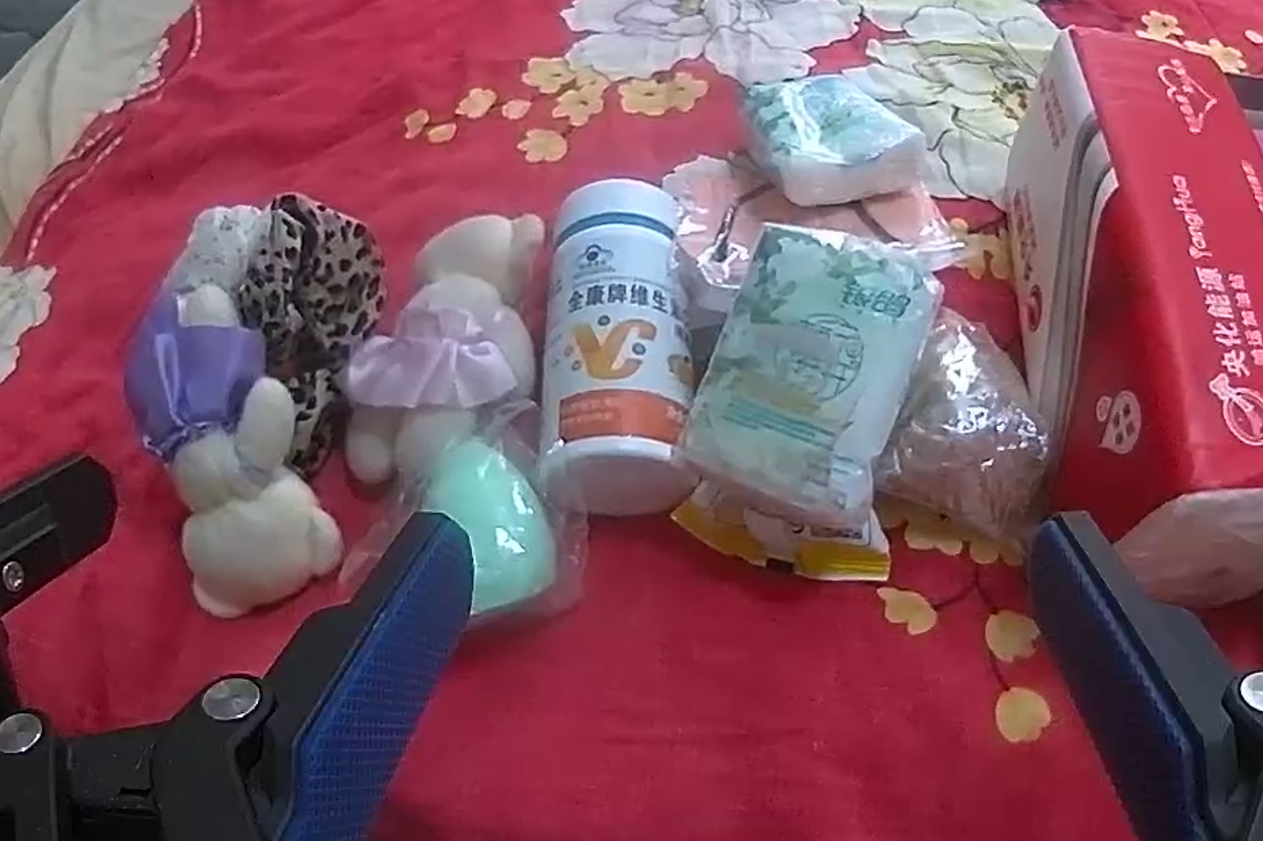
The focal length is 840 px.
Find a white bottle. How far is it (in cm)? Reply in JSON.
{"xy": [620, 354], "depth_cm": 24.7}
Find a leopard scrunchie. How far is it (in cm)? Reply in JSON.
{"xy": [315, 280], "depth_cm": 24.7}
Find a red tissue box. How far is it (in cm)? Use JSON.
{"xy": [1183, 320], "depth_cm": 19.5}
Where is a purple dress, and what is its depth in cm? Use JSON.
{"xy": [201, 376], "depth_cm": 21.1}
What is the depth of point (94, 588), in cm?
22.1
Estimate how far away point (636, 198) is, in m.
0.289
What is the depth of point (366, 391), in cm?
24.5
